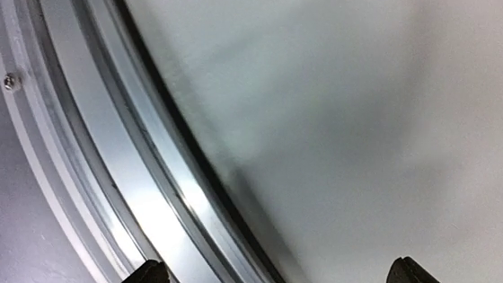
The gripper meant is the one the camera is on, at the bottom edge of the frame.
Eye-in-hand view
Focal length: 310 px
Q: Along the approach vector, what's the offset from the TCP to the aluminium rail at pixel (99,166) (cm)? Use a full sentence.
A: The aluminium rail at pixel (99,166) lies ahead of the gripper tips, along the gripper axis, by 5.1 cm.
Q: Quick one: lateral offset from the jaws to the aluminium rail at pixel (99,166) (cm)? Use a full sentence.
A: The left/right gap between the gripper fingers and the aluminium rail at pixel (99,166) measures 9.0 cm left.
